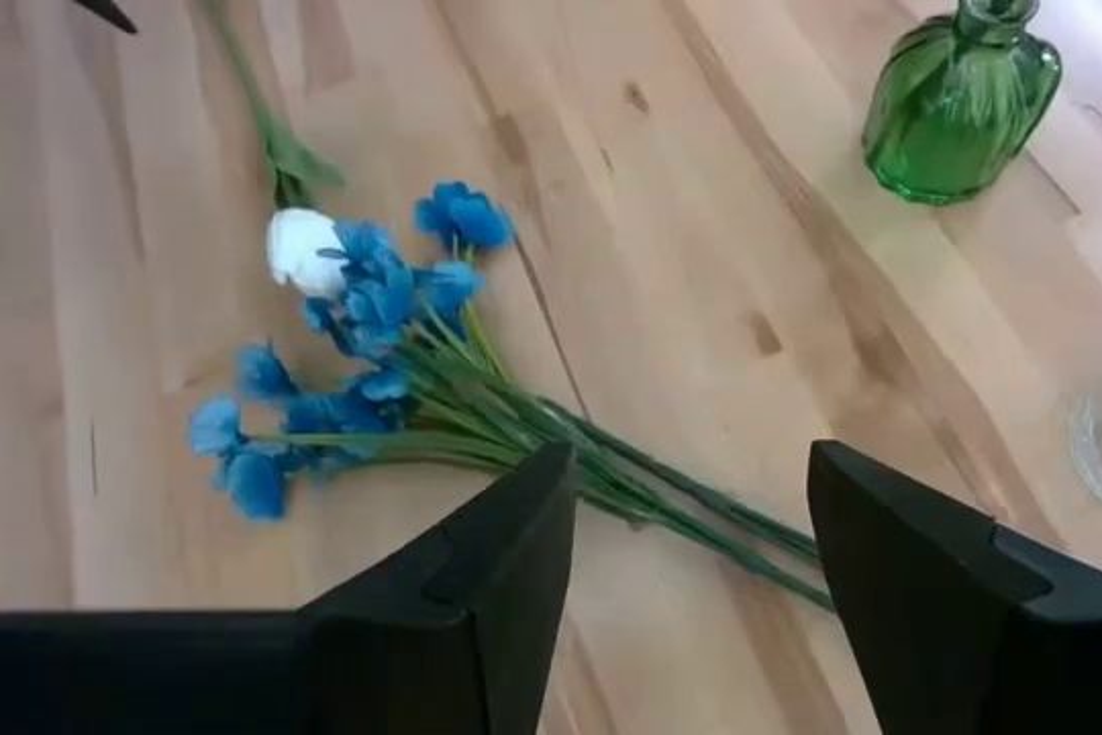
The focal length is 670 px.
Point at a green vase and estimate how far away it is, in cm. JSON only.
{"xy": [972, 72], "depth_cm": 24.4}
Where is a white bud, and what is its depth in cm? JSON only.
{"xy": [303, 227], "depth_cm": 29.4}
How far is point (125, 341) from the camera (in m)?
0.312
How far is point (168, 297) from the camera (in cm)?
31.9
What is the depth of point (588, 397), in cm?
27.8
